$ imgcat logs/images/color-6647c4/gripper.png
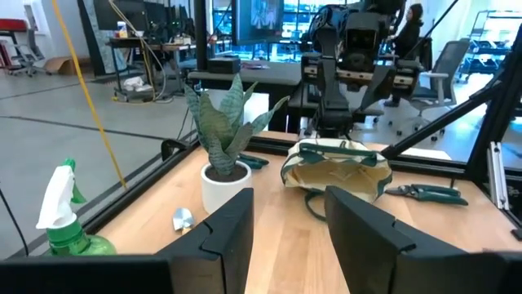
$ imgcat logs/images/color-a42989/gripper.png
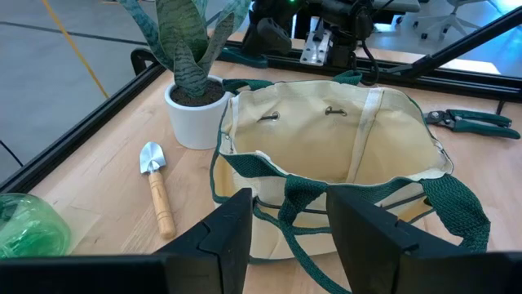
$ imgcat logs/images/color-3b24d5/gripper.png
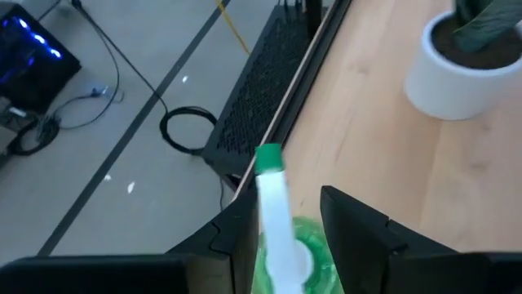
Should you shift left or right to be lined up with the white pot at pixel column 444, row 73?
Right
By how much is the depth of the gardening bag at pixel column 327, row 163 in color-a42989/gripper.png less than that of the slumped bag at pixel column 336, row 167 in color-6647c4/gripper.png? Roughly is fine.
10 inches
